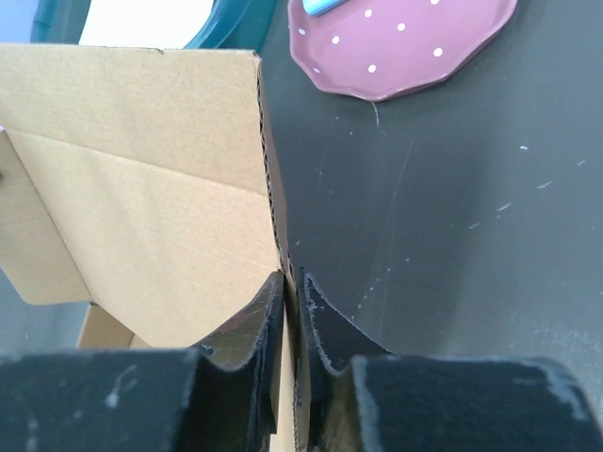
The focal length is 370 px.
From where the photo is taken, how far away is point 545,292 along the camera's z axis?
23.1cm

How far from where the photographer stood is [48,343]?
1.695 feet

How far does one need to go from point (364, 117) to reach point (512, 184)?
127 millimetres

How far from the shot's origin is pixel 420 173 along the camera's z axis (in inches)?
11.06

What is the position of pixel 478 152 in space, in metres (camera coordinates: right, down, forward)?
(0.126, -0.055, 0.262)

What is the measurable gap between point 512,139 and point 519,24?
8.5 cm

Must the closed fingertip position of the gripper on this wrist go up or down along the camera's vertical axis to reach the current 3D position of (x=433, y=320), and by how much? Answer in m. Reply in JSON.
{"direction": "down", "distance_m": 0.045}

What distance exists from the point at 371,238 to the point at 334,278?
0.046 m

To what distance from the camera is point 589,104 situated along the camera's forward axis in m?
0.232

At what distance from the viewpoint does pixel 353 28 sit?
1.035ft

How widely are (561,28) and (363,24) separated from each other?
0.472ft

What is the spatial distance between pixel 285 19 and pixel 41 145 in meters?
0.254

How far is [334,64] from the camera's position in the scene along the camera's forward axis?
320 mm

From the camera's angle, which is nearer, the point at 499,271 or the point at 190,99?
the point at 190,99

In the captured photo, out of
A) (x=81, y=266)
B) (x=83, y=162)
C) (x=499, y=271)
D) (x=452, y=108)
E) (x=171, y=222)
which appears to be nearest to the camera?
(x=171, y=222)

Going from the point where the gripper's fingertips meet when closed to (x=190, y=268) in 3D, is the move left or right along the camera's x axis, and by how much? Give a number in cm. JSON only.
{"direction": "left", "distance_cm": 5.7}

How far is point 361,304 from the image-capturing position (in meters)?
0.292

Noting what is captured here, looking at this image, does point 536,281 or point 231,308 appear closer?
point 231,308

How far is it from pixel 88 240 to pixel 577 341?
335 mm

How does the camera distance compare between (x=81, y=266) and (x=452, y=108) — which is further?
(x=81, y=266)

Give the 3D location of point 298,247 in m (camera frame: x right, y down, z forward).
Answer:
(-0.003, 0.016, 0.327)

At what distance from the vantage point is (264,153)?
13.4 centimetres

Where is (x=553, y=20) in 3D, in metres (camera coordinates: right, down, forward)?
(0.171, -0.142, 0.248)

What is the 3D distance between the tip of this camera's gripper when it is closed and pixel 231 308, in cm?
6.1

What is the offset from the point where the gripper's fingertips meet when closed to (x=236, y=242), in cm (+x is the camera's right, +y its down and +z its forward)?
(-2.6, -1.4, 1.9)

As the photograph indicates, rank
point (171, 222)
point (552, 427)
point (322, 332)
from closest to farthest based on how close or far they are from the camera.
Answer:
1. point (552, 427)
2. point (322, 332)
3. point (171, 222)

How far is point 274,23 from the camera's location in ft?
1.225
